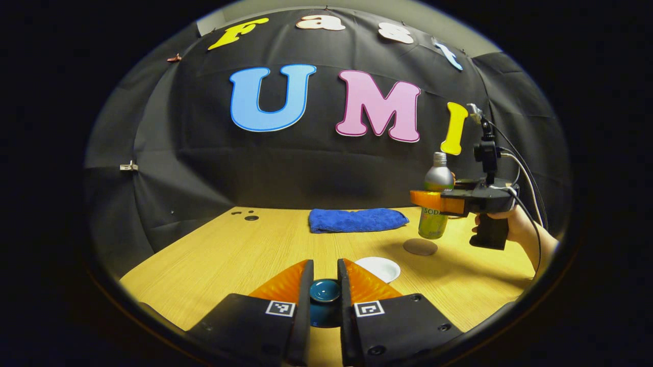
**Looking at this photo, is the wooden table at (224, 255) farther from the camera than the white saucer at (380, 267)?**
yes

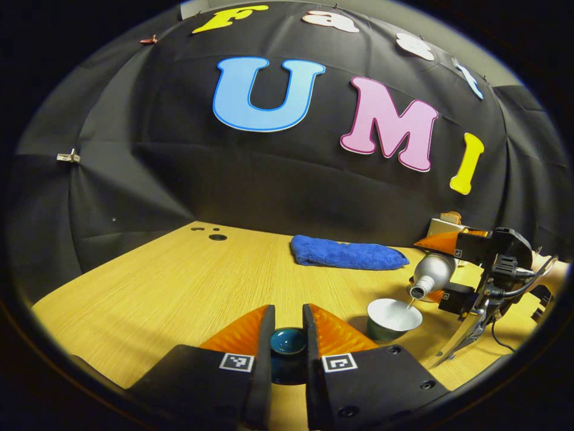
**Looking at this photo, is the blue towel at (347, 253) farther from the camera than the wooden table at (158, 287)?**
yes

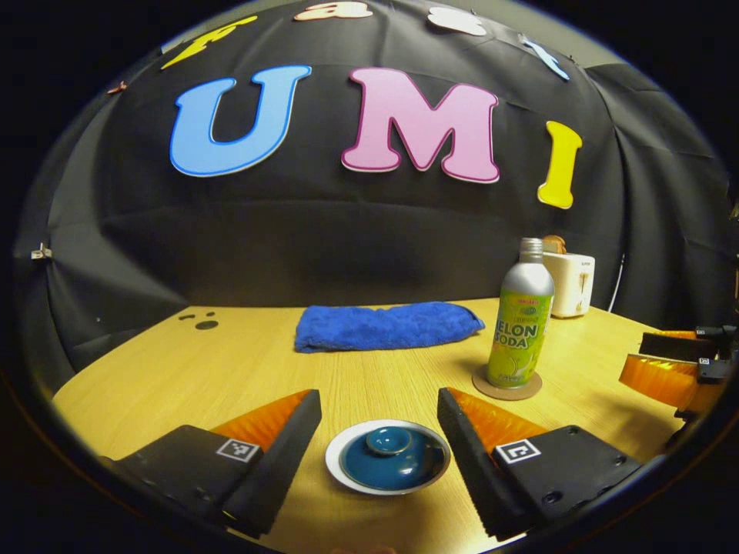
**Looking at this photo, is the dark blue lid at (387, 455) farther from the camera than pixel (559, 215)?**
no

